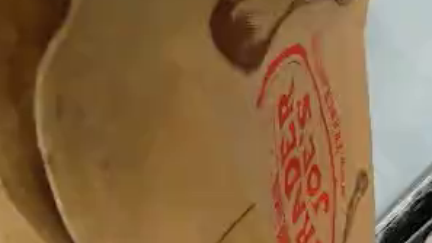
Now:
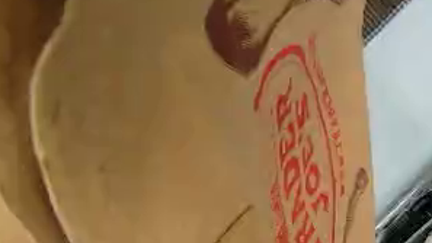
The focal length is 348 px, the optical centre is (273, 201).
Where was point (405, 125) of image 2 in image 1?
[377, 48]
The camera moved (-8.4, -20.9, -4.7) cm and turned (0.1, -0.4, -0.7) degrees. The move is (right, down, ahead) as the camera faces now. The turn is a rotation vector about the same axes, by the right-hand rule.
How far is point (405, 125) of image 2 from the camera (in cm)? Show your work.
Match in image 1: (377, 48)
Lens distortion: small
Without the rotation = (377, 48) rotated by (-0.1, 0.4, 0.7) degrees = (381, 50)
Disparity in y = 50 − 125 = -75 px
Pixels from centre = 50 − 201 = -151 px
Depth = (focal length × move down − pixels from centre × move ahead) / disparity = (348 × (-20.9) − (-151) × (-4.7)) / (-75) = (-7273.2 − 709.7) / (-75) = -7982.9 / (-75) = 106.4 cm
